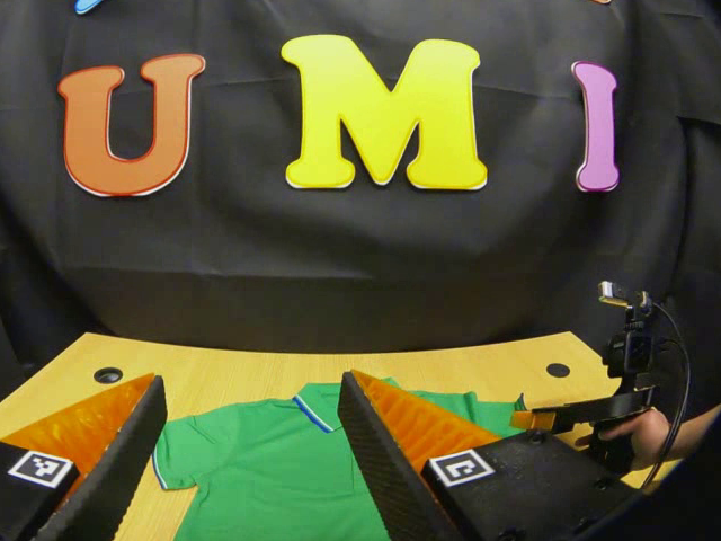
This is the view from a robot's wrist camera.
greater camera distance (the spot at pixel (460, 254), the spot at pixel (457, 444)) ... spot at pixel (460, 254)
the tabletop near (241, 370) range from camera (inches) ... 22.6
the spot at pixel (79, 476) camera depth (inches) ... 2.2
the spot at pixel (154, 493) vs the spot at pixel (132, 346) farther ... spot at pixel (132, 346)
the spot at pixel (488, 301) camera range (inches) ... 26.8
depth at the spot at pixel (507, 184) (inches) ... 23.8
the spot at pixel (460, 254) → the tabletop near (241, 370) length (inches) ... 17.5
